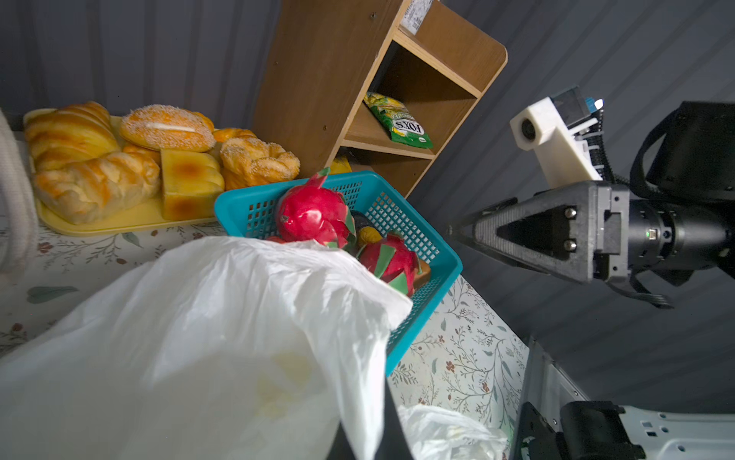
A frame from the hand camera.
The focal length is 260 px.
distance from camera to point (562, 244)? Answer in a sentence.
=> Point (562, 244) sits 17.9 cm from the camera.
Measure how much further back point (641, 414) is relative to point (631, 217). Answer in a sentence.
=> Relative to the camera, point (641, 414) is deeper than point (631, 217) by 13.3 cm.
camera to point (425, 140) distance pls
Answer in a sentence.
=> The depth of point (425, 140) is 59.6 cm.
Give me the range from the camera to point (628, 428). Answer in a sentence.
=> The camera is separated from point (628, 428) by 31.8 cm.
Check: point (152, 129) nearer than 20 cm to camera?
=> no
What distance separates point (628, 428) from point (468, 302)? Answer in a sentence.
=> The distance of point (628, 428) from point (468, 302) is about 31.0 cm.
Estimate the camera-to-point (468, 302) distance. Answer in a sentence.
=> Point (468, 302) has a depth from the camera of 60.7 cm.
